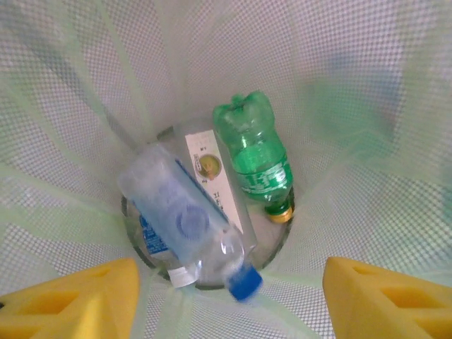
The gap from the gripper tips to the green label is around 20.2 cm.
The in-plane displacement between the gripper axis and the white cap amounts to 5.5 cm to the left and 16.1 cm down.
